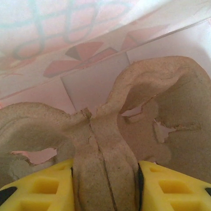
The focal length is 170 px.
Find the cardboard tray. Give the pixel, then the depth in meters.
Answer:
[143,110], 0.134 meters

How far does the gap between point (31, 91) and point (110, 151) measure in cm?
12.2

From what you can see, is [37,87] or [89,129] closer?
[89,129]

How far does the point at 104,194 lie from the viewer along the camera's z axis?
0.236ft

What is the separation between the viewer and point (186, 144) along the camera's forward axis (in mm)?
132

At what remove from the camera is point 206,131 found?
4.77 inches

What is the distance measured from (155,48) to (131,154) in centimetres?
10.1

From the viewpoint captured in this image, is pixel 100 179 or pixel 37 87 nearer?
pixel 100 179

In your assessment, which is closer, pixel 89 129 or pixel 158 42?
pixel 89 129

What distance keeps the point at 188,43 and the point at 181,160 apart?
9.8 cm

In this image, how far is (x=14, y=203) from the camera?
5.6 centimetres

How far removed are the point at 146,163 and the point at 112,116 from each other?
2.9 centimetres

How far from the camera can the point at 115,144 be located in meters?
0.078

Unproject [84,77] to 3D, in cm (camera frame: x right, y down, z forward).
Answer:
(-1.8, -2.5, 15.4)

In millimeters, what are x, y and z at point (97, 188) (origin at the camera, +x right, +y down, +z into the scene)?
(-3, 35, 72)

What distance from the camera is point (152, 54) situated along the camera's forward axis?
0.145 meters

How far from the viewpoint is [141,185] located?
0.074 metres

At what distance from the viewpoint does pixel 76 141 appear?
0.260 feet
